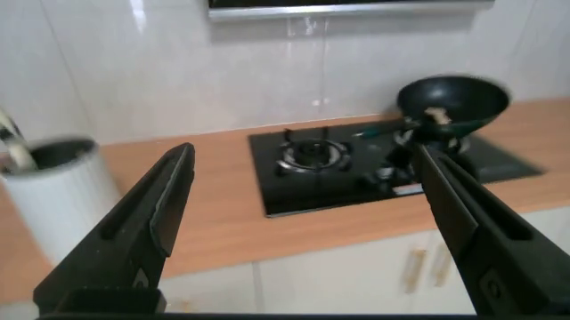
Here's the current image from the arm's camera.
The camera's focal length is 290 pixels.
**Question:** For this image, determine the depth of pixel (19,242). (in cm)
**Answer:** About 55.6 centimetres.

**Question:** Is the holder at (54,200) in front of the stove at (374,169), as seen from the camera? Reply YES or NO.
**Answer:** YES.

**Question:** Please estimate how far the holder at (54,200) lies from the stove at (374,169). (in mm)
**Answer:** About 669 millimetres.

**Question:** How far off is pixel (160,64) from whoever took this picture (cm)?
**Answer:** About 88.8 centimetres.

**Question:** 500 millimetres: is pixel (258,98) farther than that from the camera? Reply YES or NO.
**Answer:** YES.

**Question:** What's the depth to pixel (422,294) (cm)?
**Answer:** About 74.0 centimetres.

